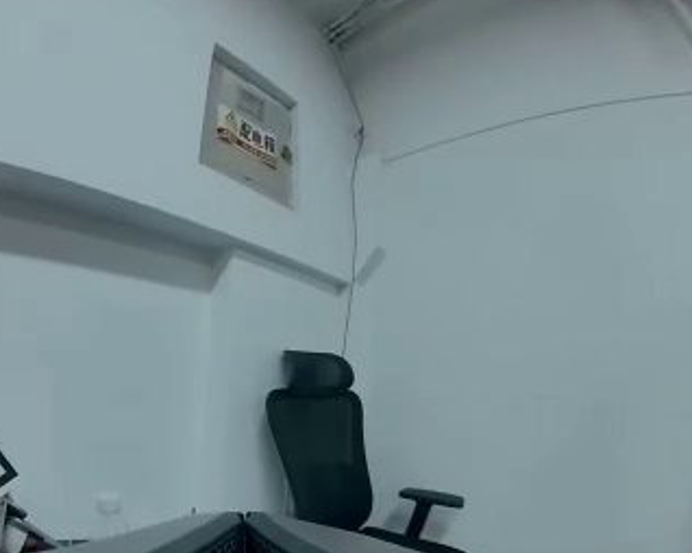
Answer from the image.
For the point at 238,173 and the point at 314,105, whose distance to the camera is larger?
the point at 314,105

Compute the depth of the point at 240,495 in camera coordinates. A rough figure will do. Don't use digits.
eight hundred sixty-seven millimetres

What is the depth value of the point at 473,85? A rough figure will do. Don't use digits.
one thousand five hundred twenty-eight millimetres

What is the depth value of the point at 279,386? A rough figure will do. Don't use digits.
one thousand one hundred four millimetres

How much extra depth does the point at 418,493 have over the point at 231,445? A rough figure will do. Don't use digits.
one hundred seventy-nine millimetres

